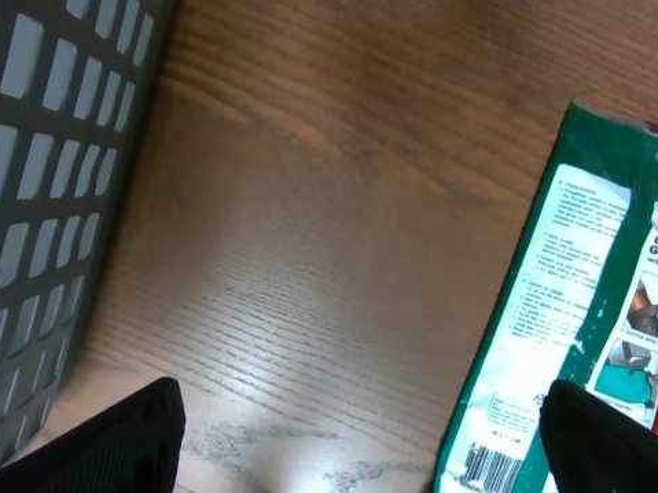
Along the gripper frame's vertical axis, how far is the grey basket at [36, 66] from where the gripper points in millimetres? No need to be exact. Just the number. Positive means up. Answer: +61
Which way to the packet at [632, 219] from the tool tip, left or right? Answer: right
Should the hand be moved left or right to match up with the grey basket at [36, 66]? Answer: left
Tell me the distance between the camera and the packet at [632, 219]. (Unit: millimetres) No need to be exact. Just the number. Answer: 290
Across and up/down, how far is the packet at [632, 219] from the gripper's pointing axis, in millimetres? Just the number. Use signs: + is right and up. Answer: +179, -39
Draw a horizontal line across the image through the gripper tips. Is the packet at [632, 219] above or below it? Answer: above
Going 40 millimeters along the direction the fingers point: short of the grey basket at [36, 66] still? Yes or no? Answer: yes
